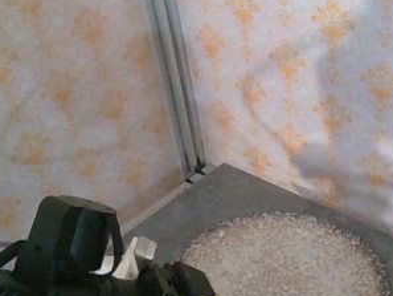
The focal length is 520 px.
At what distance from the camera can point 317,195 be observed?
30.45 inches

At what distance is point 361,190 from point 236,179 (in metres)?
0.228

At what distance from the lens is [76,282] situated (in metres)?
0.462

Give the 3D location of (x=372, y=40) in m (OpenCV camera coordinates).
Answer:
(0.201, -0.122, 0.587)

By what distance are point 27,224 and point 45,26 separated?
0.918 feet

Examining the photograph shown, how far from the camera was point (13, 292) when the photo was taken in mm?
414

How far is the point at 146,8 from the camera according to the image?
0.806m

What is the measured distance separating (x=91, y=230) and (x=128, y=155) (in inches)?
16.17

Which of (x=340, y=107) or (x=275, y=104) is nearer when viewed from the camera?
(x=340, y=107)

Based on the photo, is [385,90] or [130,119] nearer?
[385,90]

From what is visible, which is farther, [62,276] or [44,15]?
[44,15]

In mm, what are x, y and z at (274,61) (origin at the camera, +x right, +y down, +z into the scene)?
(108, -117, 717)

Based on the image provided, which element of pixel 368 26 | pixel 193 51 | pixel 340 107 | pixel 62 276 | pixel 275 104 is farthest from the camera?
pixel 193 51

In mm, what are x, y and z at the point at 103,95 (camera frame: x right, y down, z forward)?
(-136, -77, 801)

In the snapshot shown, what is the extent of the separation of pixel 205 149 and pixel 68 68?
0.954ft

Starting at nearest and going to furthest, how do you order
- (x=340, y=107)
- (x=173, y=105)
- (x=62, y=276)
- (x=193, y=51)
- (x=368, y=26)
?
(x=62, y=276)
(x=368, y=26)
(x=340, y=107)
(x=193, y=51)
(x=173, y=105)

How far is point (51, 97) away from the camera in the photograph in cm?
74.1

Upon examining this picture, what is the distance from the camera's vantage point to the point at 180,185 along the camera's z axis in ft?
3.101

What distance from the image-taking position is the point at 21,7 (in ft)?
2.230

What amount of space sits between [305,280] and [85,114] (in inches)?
15.69

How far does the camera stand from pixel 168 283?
524mm

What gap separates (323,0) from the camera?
613mm

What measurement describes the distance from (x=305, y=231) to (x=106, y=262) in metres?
0.288
